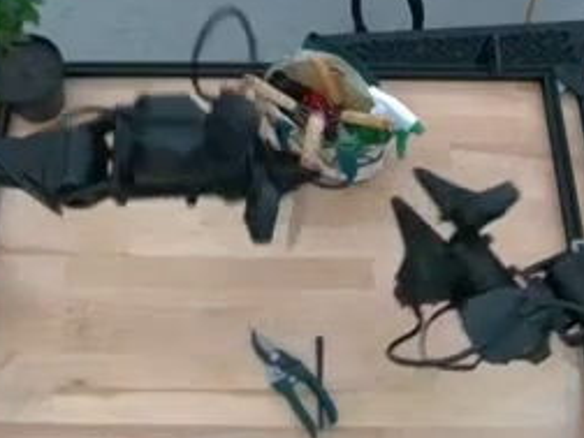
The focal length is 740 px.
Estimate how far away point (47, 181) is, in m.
0.68
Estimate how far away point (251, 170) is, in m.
0.74
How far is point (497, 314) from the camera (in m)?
0.63
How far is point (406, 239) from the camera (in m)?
0.79
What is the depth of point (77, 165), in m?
0.69
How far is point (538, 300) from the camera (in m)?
0.62
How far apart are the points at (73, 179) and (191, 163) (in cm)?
11.4
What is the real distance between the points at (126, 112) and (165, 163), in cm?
5.7
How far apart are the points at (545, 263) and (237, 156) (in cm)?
31.0
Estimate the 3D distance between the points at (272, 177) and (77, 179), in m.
0.19
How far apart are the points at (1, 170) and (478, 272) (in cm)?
46.0
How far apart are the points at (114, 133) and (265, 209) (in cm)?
16.0
